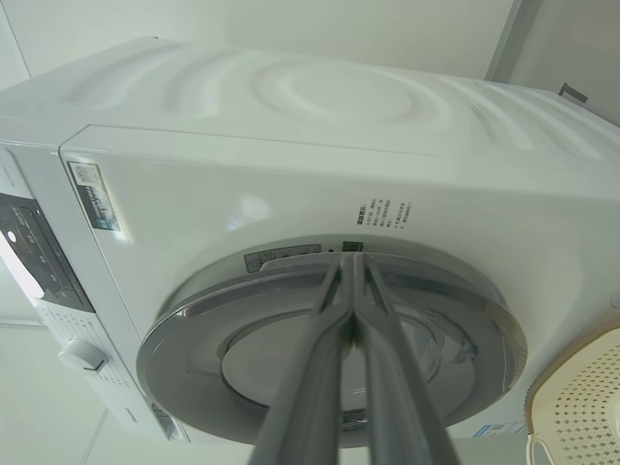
Need to know the nearer one: the point at (85, 30) or the point at (47, 164).
It's the point at (47, 164).
Depth to the point at (28, 131), please. Answer in cm.
Roughly 26.4 cm.
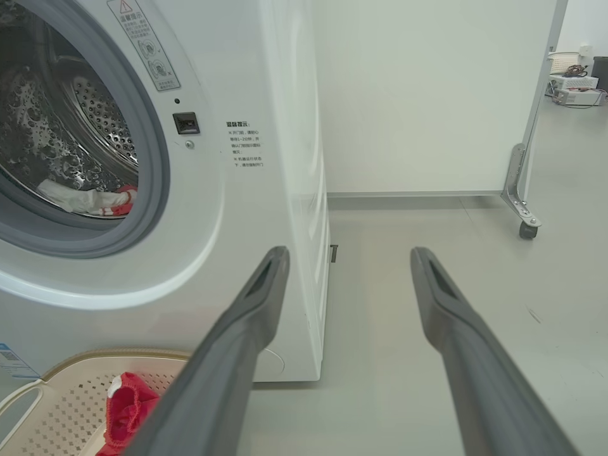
Need to know the nearer one: the point at (595, 246) or the point at (246, 230).
It's the point at (246, 230).
Depth to the point at (588, 135), please. Answer in cm.
Roughly 142.6 cm.
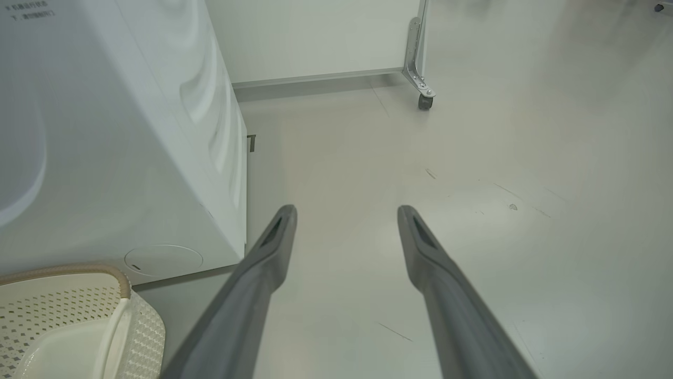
Need to know the nearer one: the point at (255, 58) or the point at (273, 357).
It's the point at (273, 357).
Depth to the point at (80, 300), please. Answer in cm.
Roughly 34.7 cm.
